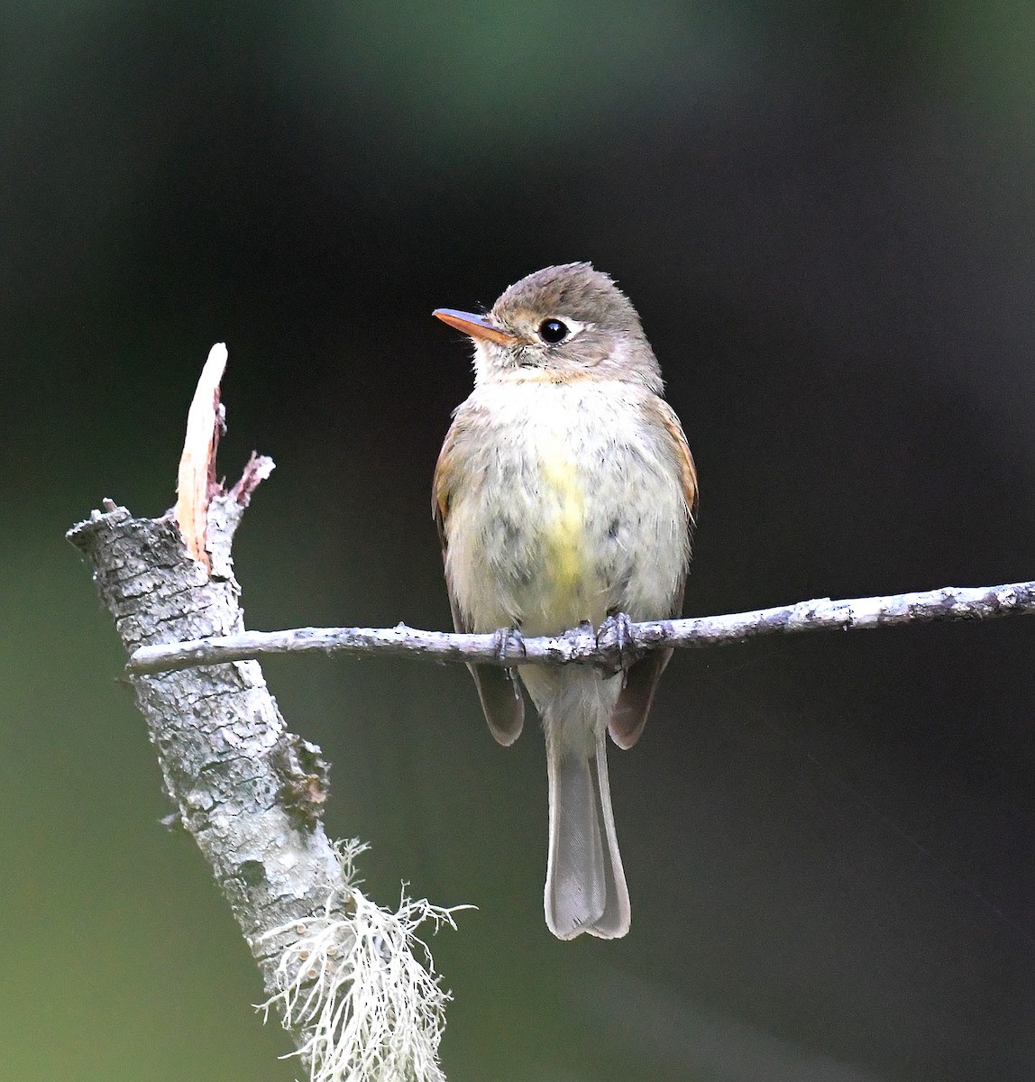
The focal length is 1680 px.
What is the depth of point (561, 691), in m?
0.351
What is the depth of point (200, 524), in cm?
29.5
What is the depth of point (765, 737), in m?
0.314
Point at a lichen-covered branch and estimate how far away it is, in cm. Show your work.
Pixel: (215, 720)
Edges: (124, 508), (271, 985)
Size in pixels = sqrt((271 - 124)^2 + (985 - 508)^2) = 499 px
Real size: about 8.5 cm
Distance = focal length * real size / size in pixels = 1680 * 8.5 / 499 = 28.6 cm
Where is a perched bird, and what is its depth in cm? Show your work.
Pixel: (567, 545)
Edges: (556, 269), (583, 929)
Size in pixels = sqrt((583 - 556)^2 + (929 - 269)^2) = 661 px
Real size: about 12.7 cm
Distance = focal length * real size / size in pixels = 1680 * 12.7 / 661 = 32.3 cm
